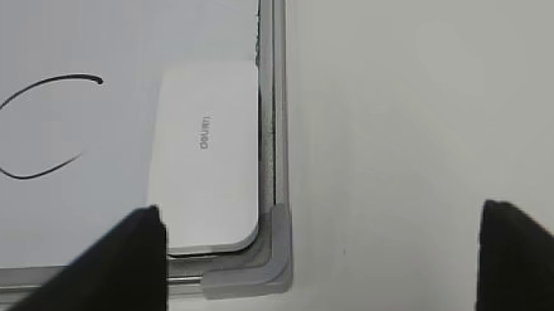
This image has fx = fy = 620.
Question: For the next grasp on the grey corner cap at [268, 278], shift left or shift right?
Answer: Left, that's it.

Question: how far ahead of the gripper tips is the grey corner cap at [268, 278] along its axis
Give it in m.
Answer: 0.169 m from the fingertips.

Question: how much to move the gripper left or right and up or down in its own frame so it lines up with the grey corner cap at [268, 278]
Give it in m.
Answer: Go 0.025 m to the left and 0.144 m down.

